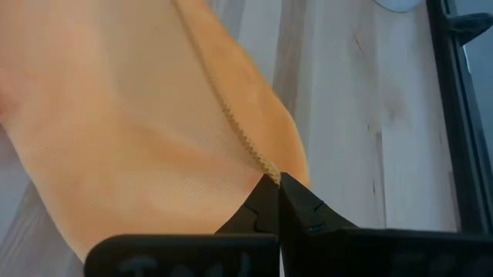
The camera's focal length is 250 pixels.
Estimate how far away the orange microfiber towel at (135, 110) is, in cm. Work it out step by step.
Actual span ≈ 20.8 cm
Edges: (9, 135), (267, 86)
Apparent span = √((267 - 9)² + (135 - 86)²) = 263 px
Distance = focal length × actual span / apparent span = 250 × 20.8 / 263 = 19.8 cm
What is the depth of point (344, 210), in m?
0.236
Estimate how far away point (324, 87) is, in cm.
27.6
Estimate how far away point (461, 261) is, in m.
0.035
